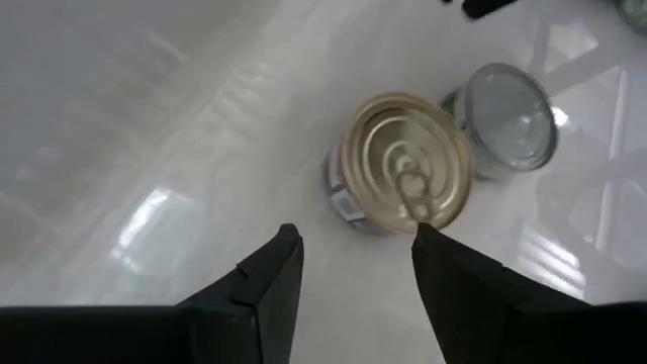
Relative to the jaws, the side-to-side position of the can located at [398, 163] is 3.1 cm to the right.
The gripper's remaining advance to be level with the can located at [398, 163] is 8.3 cm.
